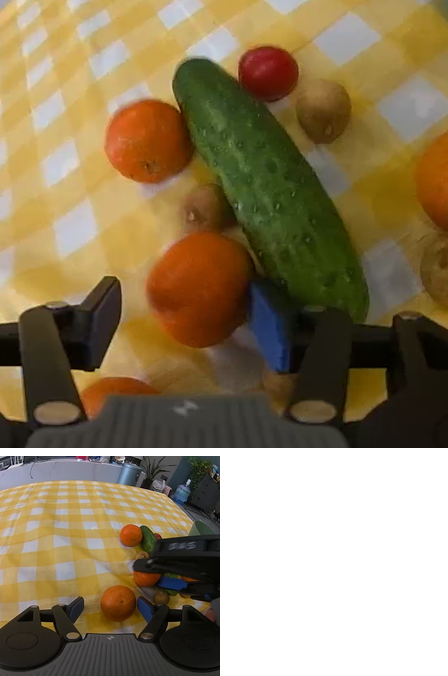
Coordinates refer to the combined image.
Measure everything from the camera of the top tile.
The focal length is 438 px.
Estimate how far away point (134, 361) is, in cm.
18.6
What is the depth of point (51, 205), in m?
0.263
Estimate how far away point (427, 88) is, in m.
0.177
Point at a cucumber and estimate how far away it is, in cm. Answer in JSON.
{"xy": [268, 188], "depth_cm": 15.7}
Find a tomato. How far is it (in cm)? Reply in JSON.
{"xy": [268, 72], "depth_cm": 20.1}
